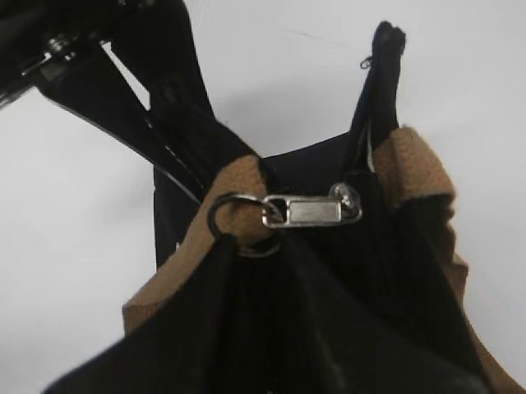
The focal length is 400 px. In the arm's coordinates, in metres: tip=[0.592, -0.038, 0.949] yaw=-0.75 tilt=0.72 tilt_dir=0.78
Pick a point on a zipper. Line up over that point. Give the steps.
Zipper: at (309, 212)
Spot straight below the gripper: (261, 266)
Offset right in the picture ~ 0.013 m
Offset up in the picture ~ 0.014 m
Picture right, in the arm's axes = (cos(yaw), sin(yaw)) = (cos(-0.75), sin(-0.75)) = (0.732, -0.682)
Picture up, in the arm's axes = (-sin(yaw), cos(yaw)) = (0.682, 0.732)
Move = offset right * picture right + offset up * picture up = 0.013 * (0.732, -0.682) + 0.014 * (0.682, 0.732) = (0.019, 0.001) m
Goal = tip + move = (0.592, -0.038) + (0.019, 0.001) = (0.611, -0.037) m
Distance to move = sqrt(0.019**2 + 0.001**2) = 0.019 m
Already lined up (within 0.02 m)? 0.019 < 0.02, so yes
